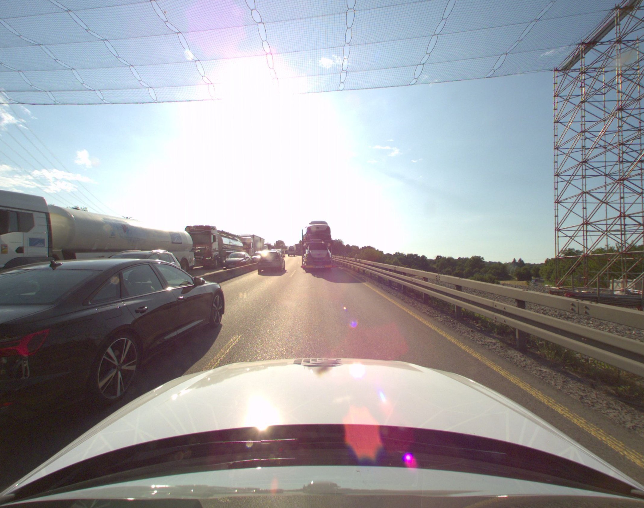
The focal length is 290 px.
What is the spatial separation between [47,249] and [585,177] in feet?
91.5

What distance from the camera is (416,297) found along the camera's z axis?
9636 millimetres

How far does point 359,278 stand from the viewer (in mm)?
15947

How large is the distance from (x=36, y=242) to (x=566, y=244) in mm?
27979

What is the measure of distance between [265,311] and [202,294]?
103 inches

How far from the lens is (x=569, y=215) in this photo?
20.4 metres

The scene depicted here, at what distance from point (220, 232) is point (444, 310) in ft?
82.5

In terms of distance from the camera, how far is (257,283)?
13800 millimetres

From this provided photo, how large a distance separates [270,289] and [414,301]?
5516 millimetres

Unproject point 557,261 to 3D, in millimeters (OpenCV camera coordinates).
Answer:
(16692, 550, 21150)

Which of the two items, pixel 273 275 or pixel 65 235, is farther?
pixel 273 275

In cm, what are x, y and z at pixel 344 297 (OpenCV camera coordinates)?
(72, 140, 952)

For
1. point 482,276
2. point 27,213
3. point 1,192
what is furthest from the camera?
point 482,276

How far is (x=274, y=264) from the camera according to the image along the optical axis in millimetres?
19844

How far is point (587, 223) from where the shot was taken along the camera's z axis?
18839mm

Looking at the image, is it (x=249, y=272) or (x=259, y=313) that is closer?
(x=259, y=313)

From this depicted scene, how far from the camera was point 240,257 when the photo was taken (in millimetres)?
24317

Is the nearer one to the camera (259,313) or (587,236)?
(259,313)

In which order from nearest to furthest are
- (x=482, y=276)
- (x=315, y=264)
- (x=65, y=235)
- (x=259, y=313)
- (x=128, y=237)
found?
(x=259, y=313), (x=65, y=235), (x=128, y=237), (x=315, y=264), (x=482, y=276)

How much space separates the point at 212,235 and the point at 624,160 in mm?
29230

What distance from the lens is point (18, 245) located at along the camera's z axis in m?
8.08

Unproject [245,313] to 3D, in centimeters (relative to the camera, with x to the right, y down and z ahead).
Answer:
(-187, 145, 707)

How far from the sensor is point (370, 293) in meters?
10.2
